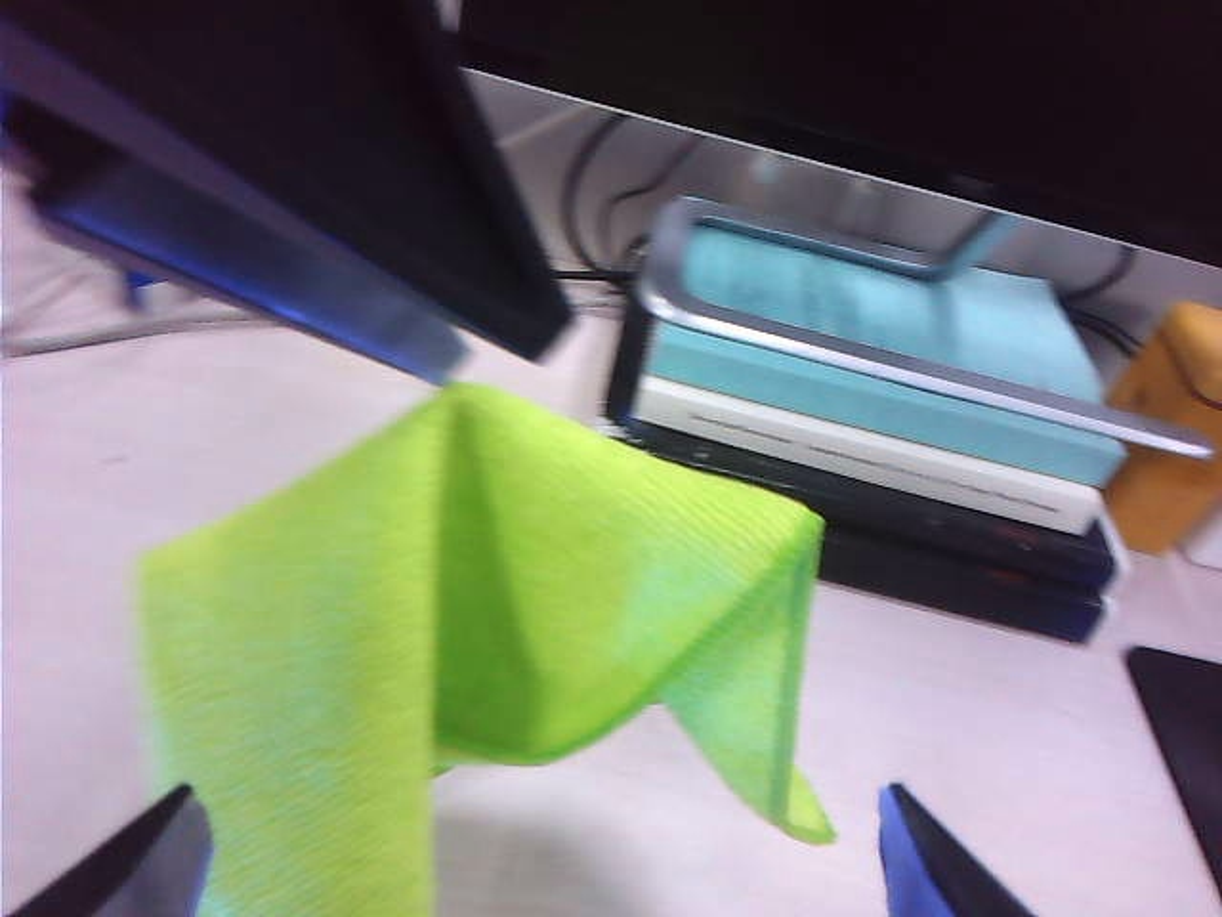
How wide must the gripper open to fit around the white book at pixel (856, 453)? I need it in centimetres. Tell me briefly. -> Maybe 2.7 cm.
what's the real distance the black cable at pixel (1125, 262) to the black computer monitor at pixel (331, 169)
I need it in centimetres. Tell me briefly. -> About 64.0 cm.
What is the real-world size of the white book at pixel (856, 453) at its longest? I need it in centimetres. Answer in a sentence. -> I'd guess 25.3 cm.
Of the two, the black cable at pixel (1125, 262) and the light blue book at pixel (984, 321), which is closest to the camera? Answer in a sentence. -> Pretty sure it's the light blue book.
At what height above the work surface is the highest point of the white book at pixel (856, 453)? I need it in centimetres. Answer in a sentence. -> It reaches 7.0 cm.
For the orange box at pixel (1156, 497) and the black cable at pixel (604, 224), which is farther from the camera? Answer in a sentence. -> The farther one is the black cable.
